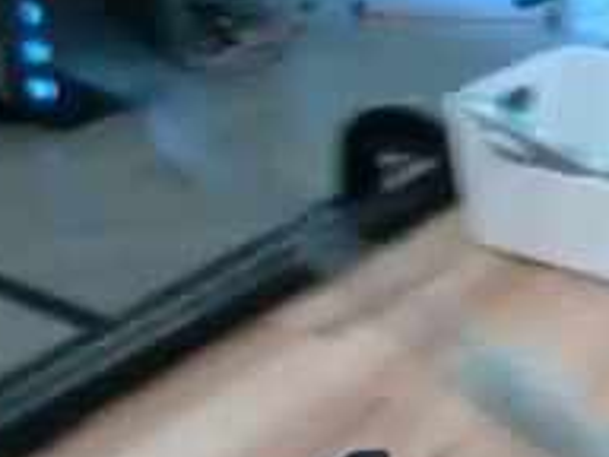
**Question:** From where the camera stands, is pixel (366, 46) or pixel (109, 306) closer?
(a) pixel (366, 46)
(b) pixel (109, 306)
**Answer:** (b) pixel (109, 306)

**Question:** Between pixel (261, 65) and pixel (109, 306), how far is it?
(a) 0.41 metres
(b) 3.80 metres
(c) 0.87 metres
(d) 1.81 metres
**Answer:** (d) 1.81 metres

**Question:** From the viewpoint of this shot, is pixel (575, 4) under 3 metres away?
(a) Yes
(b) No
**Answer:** (b) No

